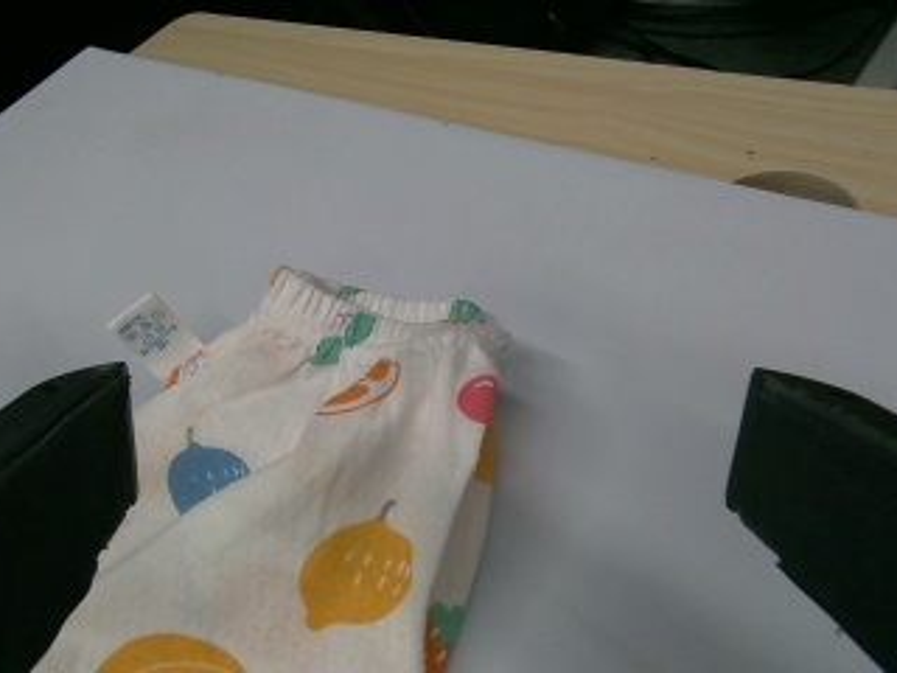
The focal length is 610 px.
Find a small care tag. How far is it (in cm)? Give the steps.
Pixel: (149, 329)
Edges: (130, 309), (181, 361)
Size in the image = √((181 − 130)² + (361 − 309)²) = 73 px
Real size ≈ 2.7 cm
Distance from the camera = focal length × real size / size in the image = 610 × 2.7 / 73 = 22.6 cm
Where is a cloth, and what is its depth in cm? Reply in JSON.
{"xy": [290, 559], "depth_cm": 16.8}
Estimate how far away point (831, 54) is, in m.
1.176
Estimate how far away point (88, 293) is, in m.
0.307
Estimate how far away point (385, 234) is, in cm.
26.3
